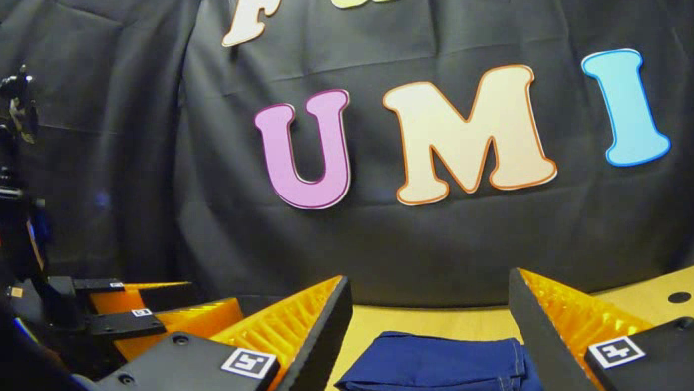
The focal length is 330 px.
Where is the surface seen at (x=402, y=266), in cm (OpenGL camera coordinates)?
(13.2, -20.9, -79.3)

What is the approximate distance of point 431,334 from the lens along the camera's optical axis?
0.684 m

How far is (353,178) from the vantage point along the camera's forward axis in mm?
807

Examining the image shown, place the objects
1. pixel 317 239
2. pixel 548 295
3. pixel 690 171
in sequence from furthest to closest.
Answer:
pixel 317 239 > pixel 690 171 > pixel 548 295

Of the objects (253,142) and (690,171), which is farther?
(253,142)

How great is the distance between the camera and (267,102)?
92.2cm

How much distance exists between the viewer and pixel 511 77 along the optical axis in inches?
24.98

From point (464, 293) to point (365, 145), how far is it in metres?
0.500

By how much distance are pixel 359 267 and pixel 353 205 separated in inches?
7.72

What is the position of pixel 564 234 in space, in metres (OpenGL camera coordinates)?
(0.476, -0.124, -0.594)

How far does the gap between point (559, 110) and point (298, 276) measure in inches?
34.75

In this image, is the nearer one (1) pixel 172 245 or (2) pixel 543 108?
(2) pixel 543 108

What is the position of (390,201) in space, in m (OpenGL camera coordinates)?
(0.104, -0.018, -0.768)

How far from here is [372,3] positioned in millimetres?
784

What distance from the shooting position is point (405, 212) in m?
0.754

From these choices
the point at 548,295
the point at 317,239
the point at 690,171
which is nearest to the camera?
the point at 548,295

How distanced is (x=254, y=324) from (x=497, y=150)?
2.221 feet

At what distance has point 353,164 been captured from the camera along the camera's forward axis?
0.807 meters

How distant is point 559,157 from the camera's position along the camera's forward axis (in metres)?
0.585

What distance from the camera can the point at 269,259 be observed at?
981 mm

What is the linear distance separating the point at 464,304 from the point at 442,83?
2.147 ft

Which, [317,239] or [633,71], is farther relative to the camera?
[317,239]

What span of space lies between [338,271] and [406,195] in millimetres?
328
